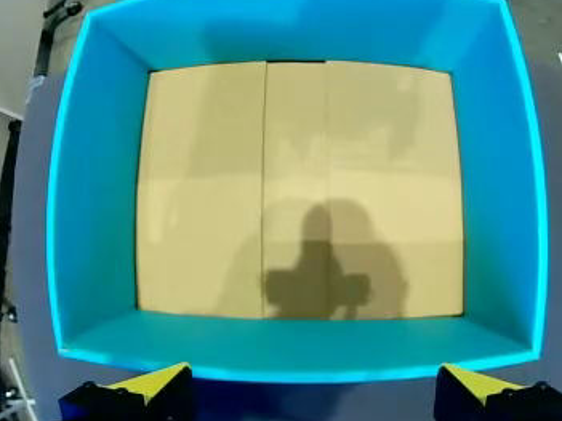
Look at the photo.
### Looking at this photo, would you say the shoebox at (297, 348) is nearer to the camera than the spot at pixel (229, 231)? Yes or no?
Yes.

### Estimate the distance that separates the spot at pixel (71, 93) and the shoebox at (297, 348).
Around 28.0cm.

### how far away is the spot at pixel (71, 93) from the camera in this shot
Around 23.6cm.

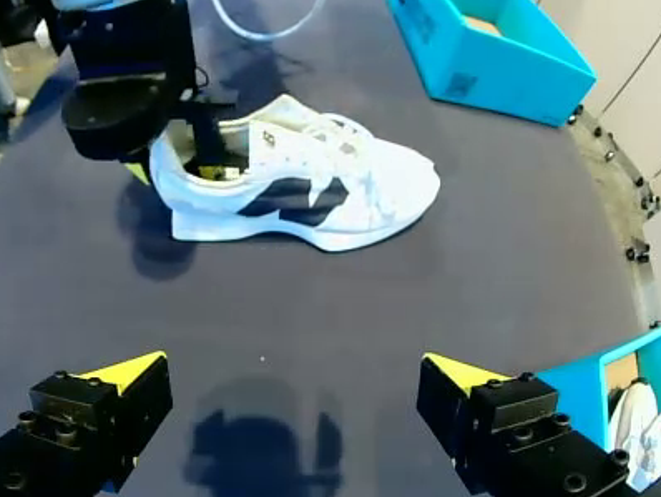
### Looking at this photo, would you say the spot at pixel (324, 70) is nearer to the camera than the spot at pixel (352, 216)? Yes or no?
No.

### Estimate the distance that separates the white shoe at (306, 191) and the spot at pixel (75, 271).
Around 25.4cm.

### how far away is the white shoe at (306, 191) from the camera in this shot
Around 29.7cm.

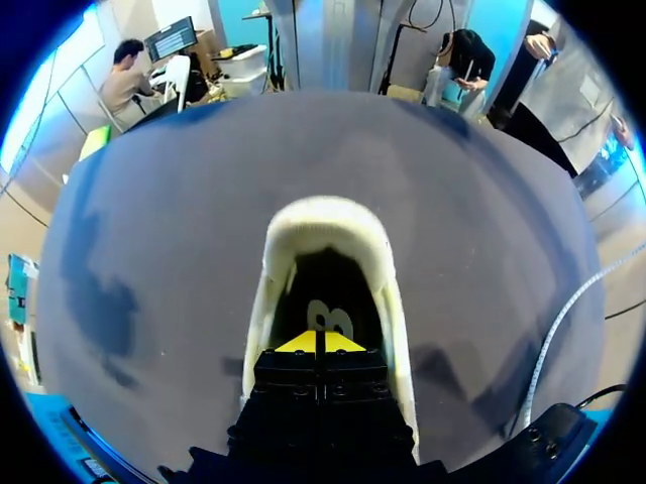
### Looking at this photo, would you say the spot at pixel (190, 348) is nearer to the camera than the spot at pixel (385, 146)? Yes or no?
Yes.

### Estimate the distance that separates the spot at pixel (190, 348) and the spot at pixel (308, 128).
Around 28.6cm.

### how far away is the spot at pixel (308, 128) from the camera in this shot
Around 24.8cm.

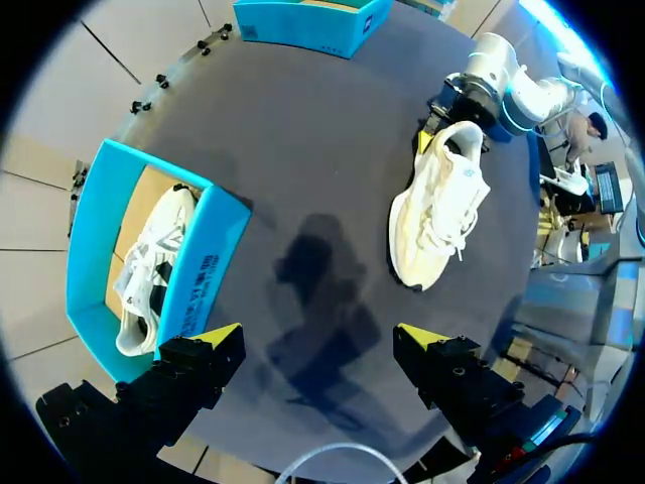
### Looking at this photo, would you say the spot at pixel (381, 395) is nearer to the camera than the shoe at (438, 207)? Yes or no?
No.

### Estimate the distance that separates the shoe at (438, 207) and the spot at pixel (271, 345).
Around 33.0cm.

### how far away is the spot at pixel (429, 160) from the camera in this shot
Around 26.7cm.

